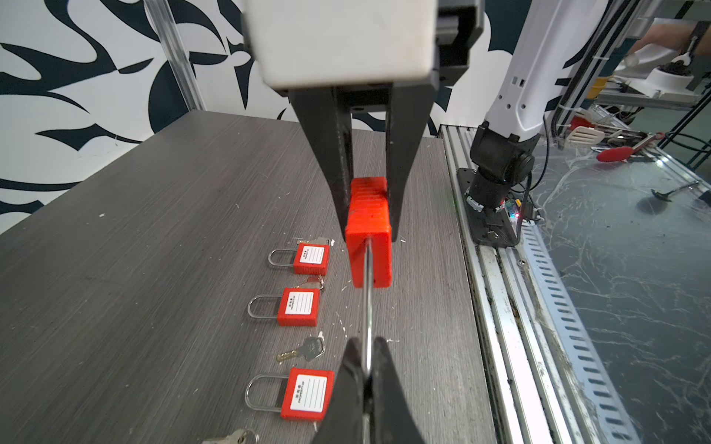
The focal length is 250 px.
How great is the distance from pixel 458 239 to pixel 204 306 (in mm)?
384

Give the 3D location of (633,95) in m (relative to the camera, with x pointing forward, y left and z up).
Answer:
(0.887, -0.963, 0.391)

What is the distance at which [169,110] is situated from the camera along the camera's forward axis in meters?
0.68

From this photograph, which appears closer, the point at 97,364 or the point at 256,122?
the point at 97,364

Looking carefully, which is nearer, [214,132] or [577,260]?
[577,260]

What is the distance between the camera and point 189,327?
0.30 m

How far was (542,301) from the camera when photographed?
34.1 centimetres

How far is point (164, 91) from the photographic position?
656mm

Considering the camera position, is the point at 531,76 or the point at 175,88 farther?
the point at 175,88

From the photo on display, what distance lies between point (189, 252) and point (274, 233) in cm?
12.3

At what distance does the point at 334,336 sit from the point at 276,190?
0.959 ft

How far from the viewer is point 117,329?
291mm

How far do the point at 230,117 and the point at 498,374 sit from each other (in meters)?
0.79

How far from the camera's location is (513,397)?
27.0cm

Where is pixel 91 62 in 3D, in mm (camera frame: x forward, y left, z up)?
(496, 550, 279)

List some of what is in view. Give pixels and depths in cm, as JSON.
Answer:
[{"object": "loose key", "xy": [304, 350], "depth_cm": 28.4}]

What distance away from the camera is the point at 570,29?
27.8 centimetres

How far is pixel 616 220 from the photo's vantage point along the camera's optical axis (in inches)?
18.24
